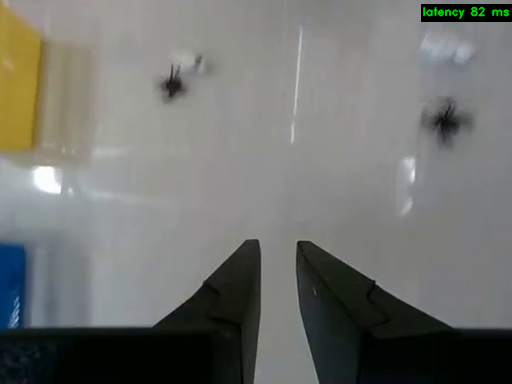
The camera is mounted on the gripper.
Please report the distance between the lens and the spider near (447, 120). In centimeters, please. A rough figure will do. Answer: 24 cm
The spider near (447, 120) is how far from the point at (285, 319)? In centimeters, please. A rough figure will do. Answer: 19 cm
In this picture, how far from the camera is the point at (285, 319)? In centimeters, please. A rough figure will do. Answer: 27 cm
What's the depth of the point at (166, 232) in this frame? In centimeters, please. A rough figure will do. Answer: 31 cm
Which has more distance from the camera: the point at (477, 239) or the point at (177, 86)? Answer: the point at (177, 86)
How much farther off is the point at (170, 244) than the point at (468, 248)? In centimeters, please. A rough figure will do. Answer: 7 cm
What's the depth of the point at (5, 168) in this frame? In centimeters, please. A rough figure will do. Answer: 38 cm
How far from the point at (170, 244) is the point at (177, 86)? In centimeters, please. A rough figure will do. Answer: 14 cm
